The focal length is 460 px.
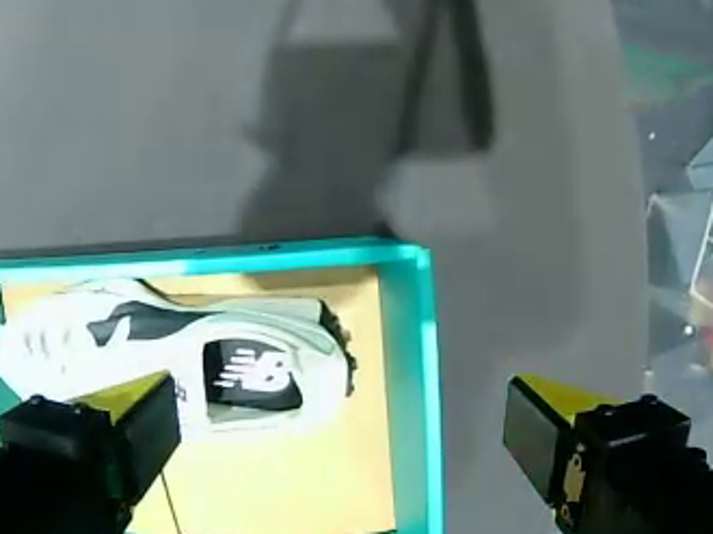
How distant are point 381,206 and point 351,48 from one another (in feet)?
0.456

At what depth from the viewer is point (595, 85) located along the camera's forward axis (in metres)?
0.387

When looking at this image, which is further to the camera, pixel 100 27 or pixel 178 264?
pixel 100 27

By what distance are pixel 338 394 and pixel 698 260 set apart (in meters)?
1.589

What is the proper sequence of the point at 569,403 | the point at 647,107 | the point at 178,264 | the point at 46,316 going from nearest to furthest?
1. the point at 569,403
2. the point at 178,264
3. the point at 46,316
4. the point at 647,107

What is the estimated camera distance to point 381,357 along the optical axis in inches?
15.03

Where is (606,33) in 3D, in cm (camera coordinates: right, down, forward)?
(26.5, -24.0, 38.4)

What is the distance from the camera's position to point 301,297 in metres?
0.368

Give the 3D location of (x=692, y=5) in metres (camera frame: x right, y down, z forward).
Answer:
(1.343, -0.990, 1.220)

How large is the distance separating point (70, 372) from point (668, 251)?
63.28 inches

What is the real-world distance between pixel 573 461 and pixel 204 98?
36.8 centimetres

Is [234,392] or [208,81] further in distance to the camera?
[208,81]

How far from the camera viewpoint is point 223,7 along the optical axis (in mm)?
343

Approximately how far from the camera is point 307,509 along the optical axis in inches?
15.12

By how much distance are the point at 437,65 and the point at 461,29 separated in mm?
47

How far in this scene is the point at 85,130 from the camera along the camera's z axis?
340mm

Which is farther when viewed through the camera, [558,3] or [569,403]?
[558,3]

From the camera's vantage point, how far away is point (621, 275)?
1.347ft

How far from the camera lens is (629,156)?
0.398 meters

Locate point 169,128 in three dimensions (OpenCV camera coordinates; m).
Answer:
(-0.158, -0.113, 0.349)

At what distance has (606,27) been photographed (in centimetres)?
38.4

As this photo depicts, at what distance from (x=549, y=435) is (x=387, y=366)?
0.278m

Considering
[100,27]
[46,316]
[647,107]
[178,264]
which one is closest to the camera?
[178,264]
